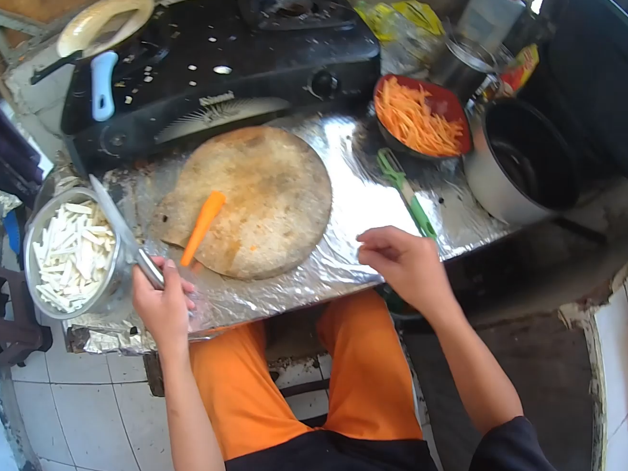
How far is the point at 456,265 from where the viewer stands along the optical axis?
1.112m

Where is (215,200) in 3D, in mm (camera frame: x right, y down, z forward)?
(-140, -49, 397)

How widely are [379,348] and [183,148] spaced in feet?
1.549

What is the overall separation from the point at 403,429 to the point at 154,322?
387mm

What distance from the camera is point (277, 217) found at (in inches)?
16.14

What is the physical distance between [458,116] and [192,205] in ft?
1.581

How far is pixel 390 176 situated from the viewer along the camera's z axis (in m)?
0.469

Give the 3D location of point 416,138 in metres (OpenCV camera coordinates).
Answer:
(0.164, -0.157, 0.436)

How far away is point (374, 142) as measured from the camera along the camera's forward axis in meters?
0.499

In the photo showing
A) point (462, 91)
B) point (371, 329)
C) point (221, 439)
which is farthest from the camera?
point (462, 91)

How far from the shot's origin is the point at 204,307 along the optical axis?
0.387 metres

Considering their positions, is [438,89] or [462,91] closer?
[438,89]

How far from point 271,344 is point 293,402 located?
23.3 cm

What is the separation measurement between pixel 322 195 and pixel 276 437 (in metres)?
0.381

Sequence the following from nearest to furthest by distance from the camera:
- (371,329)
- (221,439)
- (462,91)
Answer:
(221,439) < (371,329) < (462,91)

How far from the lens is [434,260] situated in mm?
309

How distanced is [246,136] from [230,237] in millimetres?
168

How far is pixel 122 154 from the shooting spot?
1.282 ft

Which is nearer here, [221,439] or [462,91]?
[221,439]

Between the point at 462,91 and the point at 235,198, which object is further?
the point at 462,91

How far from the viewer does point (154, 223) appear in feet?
1.314

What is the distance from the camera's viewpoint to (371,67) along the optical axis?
447 millimetres

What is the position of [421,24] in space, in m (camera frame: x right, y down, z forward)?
(0.295, -0.589, 0.619)
